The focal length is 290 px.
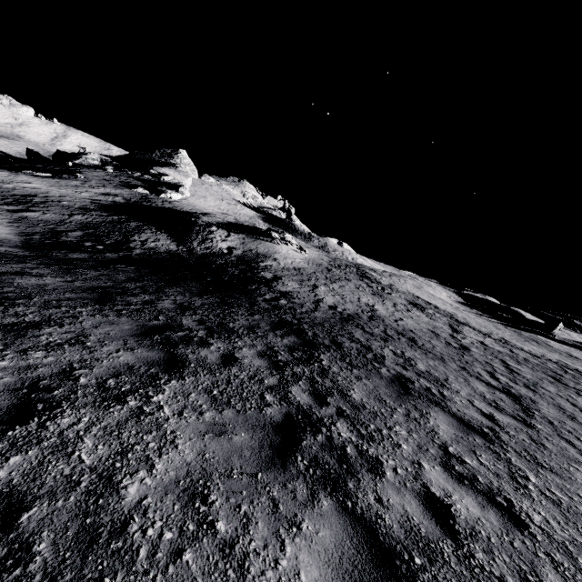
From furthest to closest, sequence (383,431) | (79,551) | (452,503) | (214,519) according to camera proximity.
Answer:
1. (383,431)
2. (452,503)
3. (214,519)
4. (79,551)

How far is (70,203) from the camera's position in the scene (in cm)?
2720

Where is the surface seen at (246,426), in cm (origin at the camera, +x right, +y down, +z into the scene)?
(-60, 185, 395)

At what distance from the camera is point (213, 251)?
81.6ft

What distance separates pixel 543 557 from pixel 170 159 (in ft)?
277

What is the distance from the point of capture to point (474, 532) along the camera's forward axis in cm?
318

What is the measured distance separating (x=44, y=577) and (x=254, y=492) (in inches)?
64.1

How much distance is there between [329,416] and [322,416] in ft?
0.45

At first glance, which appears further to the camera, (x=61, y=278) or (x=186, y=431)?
(x=61, y=278)

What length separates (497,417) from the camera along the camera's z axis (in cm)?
660

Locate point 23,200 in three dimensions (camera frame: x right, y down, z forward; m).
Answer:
(-22.26, -7.52, 24.19)

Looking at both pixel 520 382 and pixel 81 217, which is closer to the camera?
pixel 520 382

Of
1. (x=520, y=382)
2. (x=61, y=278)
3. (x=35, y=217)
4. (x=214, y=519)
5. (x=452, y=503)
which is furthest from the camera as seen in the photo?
(x=35, y=217)

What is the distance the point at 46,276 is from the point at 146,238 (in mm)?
14497

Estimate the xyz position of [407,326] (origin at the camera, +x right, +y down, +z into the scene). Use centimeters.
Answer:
(620, 191, 1544)

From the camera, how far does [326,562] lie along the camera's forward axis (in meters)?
2.45

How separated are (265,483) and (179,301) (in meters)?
7.70

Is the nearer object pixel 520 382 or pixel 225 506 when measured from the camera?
pixel 225 506

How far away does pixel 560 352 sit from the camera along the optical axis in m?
28.6

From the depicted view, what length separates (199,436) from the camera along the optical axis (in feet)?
11.6

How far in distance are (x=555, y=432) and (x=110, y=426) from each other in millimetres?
8992

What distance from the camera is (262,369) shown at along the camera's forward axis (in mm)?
5910

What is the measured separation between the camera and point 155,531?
233 cm
